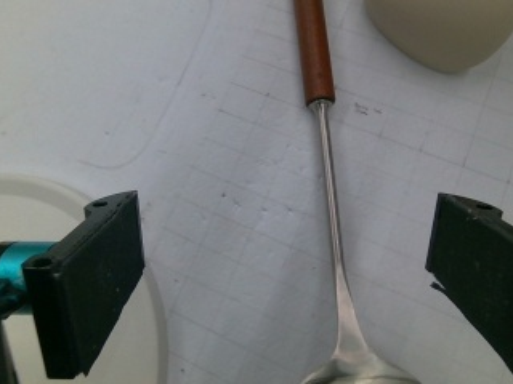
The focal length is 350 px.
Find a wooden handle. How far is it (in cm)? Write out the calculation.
Pixel: (310, 20)
Edge pixels: (300, 52), (327, 49)
Apparent size = sqrt((327 - 300)^2 + (52 - 49)^2) = 27 px
Real size: about 1.5 cm
Depth = focal length * real size / apparent size = 350 * 1.5 / 27 = 19.4 cm
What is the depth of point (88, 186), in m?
0.212
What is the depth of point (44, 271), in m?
0.063
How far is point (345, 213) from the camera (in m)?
0.194
